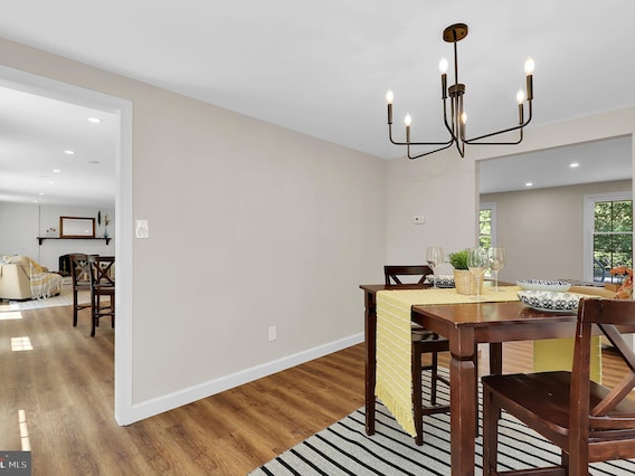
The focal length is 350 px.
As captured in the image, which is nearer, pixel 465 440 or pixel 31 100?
pixel 465 440

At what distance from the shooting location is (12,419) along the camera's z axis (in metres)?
2.26

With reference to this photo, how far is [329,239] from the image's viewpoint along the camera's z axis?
3708mm

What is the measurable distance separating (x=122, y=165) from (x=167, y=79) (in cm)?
66

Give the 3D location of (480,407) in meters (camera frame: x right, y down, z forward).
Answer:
(1.16, 1.21, 2.49)

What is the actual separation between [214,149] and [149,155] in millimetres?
522

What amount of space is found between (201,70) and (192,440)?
7.48 feet

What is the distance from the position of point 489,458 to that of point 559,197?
7.38m

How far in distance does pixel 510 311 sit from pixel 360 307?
108 inches

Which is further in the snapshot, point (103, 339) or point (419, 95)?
point (103, 339)

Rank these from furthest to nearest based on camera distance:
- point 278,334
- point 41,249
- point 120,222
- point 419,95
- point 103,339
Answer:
point 41,249 > point 103,339 > point 278,334 > point 419,95 > point 120,222

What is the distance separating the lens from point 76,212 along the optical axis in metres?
10.7

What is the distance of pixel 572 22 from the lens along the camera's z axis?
68.7 inches

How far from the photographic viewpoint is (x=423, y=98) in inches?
106

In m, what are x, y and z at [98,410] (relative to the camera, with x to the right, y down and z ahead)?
(-1.53, 1.21, 2.40)

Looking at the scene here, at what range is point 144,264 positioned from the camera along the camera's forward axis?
7.59 feet

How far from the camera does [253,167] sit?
299 centimetres

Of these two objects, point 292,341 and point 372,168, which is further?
point 372,168

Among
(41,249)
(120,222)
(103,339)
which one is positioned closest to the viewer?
(120,222)

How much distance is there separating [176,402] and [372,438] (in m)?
1.40

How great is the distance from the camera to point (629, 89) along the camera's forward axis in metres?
2.56

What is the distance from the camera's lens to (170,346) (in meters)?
2.45

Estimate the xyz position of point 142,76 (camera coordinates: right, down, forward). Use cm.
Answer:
(-115, -106, 225)
